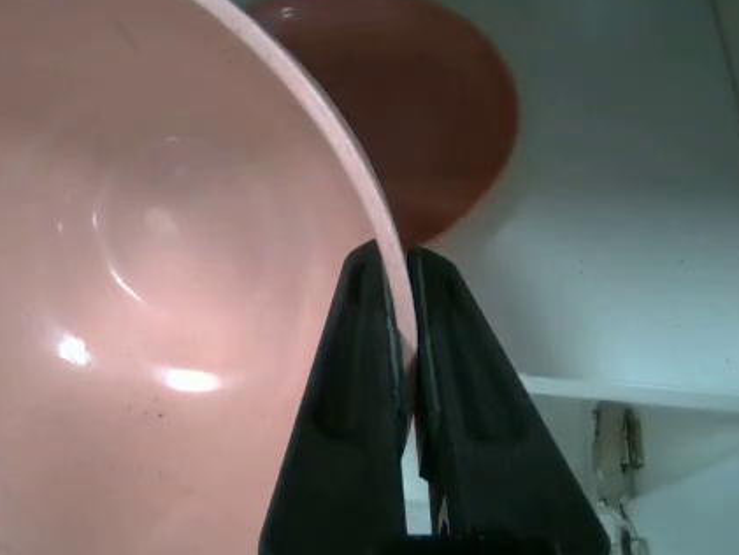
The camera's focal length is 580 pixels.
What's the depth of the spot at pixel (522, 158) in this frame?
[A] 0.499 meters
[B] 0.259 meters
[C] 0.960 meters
[B] 0.259 meters
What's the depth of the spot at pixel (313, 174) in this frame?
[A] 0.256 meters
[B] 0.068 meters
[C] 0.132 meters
[C] 0.132 meters
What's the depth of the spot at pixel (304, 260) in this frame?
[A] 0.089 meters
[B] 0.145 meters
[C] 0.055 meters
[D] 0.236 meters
[B] 0.145 meters
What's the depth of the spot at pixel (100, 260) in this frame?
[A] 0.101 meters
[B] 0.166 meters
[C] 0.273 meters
[B] 0.166 meters
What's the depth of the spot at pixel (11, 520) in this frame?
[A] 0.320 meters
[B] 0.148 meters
[B] 0.148 meters
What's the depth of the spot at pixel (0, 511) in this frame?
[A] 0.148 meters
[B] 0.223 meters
[A] 0.148 meters
